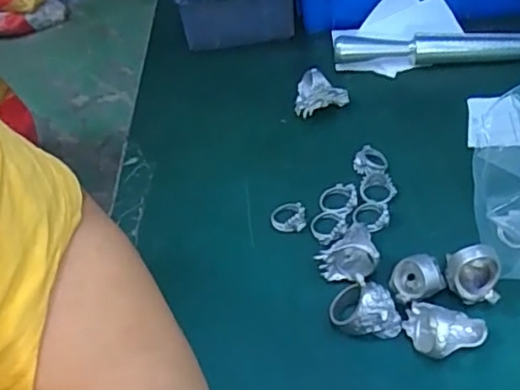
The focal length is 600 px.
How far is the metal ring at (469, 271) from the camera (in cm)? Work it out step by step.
Edge pixels: (473, 245), (472, 304)
Actual span ≈ 3.1 cm
Span in the image = sqrt((473 - 472)^2 + (304 - 245)^2) = 59 px
Depth = focal length * actual span / span in the image = 600 * 3.1 / 59 = 31.5 cm
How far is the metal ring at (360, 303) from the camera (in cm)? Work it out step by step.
Edge pixels: (328, 316), (400, 316)
Actual span ≈ 3.7 cm
Span in the image = 400 - 328 = 72 px
Depth = focal length * actual span / span in the image = 600 * 3.7 / 72 = 30.8 cm
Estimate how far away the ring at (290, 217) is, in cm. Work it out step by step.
Edge pixels: (269, 218), (306, 218)
Actual span ≈ 2.2 cm
Span in the image = 306 - 269 = 37 px
Depth = focal length * actual span / span in the image = 600 * 2.2 / 37 = 35.7 cm
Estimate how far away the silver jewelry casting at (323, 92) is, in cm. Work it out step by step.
Edge pixels: (295, 98), (349, 98)
Actual span ≈ 3.8 cm
Span in the image = 349 - 295 = 54 px
Depth = focal length * actual span / span in the image = 600 * 3.8 / 54 = 42.2 cm
